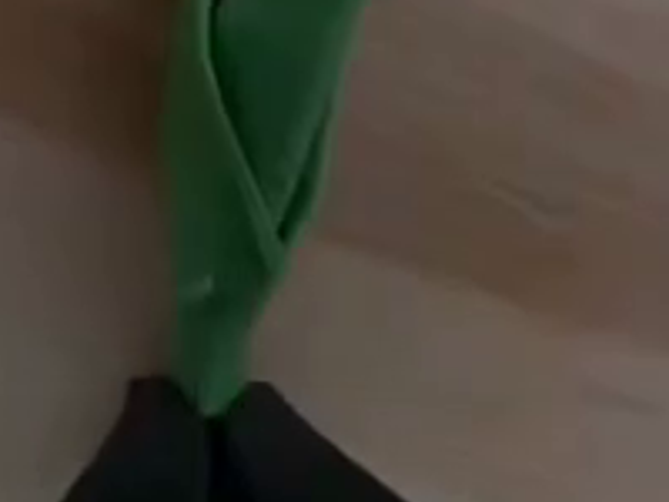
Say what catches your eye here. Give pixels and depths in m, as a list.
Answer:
- folded leaf (285, 31): 0.096 m

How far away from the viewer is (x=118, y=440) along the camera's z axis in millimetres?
87

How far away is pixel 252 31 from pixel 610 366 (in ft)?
0.168

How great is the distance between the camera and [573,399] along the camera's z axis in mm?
117

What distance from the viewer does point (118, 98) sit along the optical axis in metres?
0.099

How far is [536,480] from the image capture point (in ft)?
0.387

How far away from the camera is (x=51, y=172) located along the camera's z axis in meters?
0.099

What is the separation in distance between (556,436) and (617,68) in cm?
3.7

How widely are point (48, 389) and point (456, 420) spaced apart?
0.041 metres

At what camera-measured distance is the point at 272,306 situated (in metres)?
0.107

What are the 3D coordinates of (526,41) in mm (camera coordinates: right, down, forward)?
(18, -20, 109)

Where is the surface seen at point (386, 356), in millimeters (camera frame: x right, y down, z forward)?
(5, 10, 111)

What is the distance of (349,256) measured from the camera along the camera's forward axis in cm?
10.8

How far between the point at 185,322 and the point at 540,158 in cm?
3.8

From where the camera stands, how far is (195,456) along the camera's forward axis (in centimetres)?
8.4
